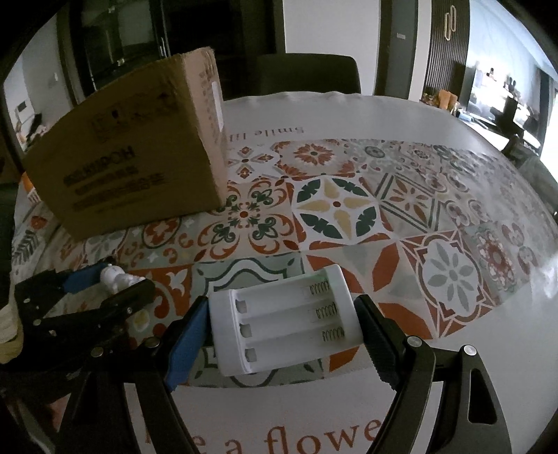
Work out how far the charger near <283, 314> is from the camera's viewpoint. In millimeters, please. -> 105 mm
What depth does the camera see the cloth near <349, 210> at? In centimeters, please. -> 20.1 cm
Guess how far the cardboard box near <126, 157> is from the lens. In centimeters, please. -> 13.4 cm
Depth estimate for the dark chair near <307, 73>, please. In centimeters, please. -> 55.4 cm
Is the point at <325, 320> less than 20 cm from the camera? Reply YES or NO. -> YES
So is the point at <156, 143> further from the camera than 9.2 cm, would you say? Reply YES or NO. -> YES
